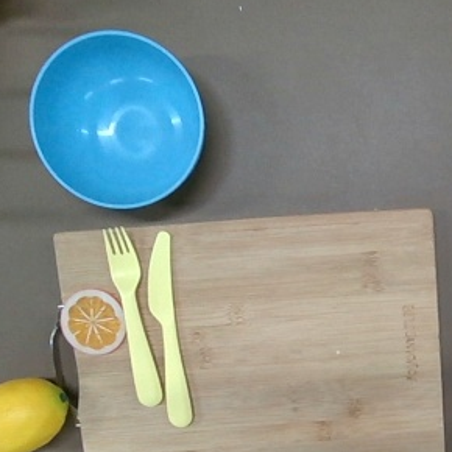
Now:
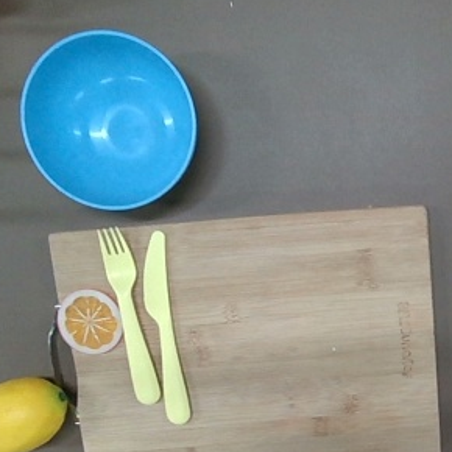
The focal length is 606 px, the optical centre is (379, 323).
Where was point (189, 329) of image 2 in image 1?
[192, 331]
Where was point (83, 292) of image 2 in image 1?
[87, 292]
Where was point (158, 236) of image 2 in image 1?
[163, 236]
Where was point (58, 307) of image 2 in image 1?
[61, 307]
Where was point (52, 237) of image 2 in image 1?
[57, 237]
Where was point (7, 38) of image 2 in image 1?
[17, 39]
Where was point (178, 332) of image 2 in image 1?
[181, 333]
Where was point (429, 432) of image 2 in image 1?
[433, 437]
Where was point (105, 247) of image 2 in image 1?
[110, 246]
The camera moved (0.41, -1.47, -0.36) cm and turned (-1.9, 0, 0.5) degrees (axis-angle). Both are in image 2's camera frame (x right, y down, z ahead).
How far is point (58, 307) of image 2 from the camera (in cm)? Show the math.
In image 1: (61, 307)
Lens distortion: small
Corrected for the turn = (61, 307) rotated by (1.9, 0, -0.5) degrees = (60, 290)
Disparity in y = 290 − 307 = -17 px
Pixels from centre = 290 − 323 = -33 px
Depth = (focal length × move down − pixels from centre × move ahead) / disparity = (606 × (-1.47) − (-33) × (-0.36)) / (-17) = (-890.82 − 11.88) / (-17) = -902.7 / (-17) = 53.1 cm
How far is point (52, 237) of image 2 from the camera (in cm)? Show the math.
In image 1: (57, 237)
Lens distortion: small
Corrected for the turn = (57, 237) rotated by (1.9, 0, -0.5) degrees = (54, 219)
Disparity in y = 219 − 237 = -18 px
Pixels from centre = 219 − 323 = -104 px
Depth = (focal length × move down − pixels from centre × move ahead) / disparity = (606 × (-1.47) − (-104) × (-0.36)) / (-18) = (-890.82 − 37.44) / (-18) = -928.26 / (-18) = 51.6 cm
